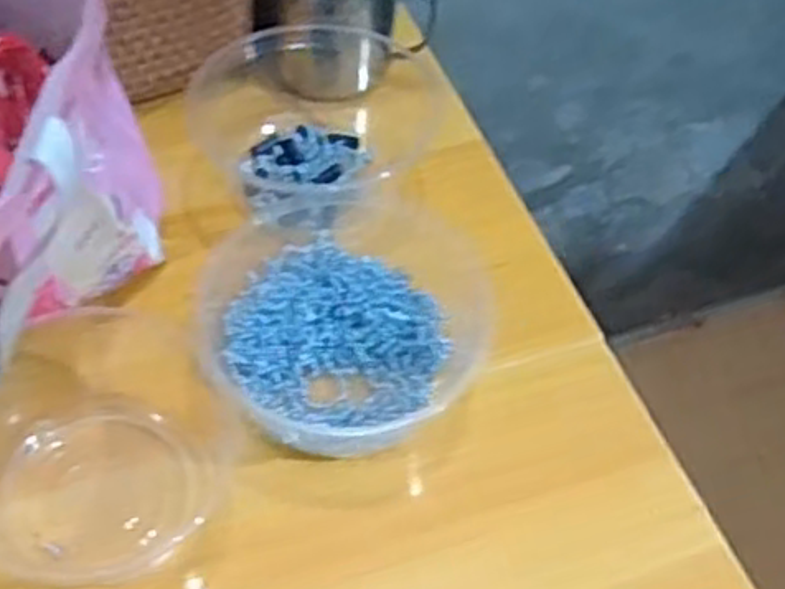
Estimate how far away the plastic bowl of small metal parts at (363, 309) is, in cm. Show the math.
Edge pixels: (198, 325), (491, 325)
Actual size ≈ 15.2 cm
Size in the image = 491 − 198 = 293 px
Focal length ≈ 1040 px
Depth = focal length × actual size / size in the image = 1040 × 15.2 / 293 = 54.0 cm
